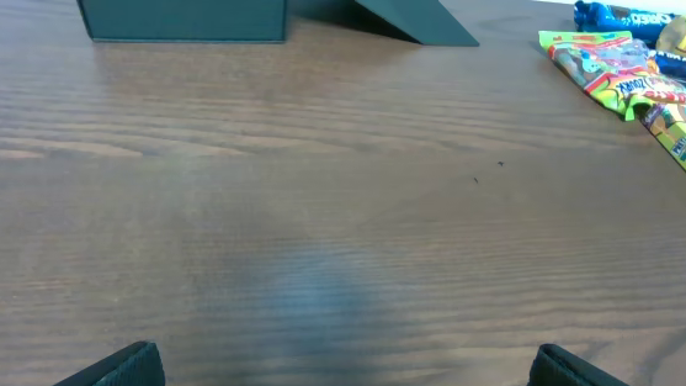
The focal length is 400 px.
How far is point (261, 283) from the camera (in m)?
0.236
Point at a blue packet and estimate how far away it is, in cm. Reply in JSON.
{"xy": [601, 17], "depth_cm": 54.5}
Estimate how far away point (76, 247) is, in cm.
23.0
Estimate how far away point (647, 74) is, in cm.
44.6
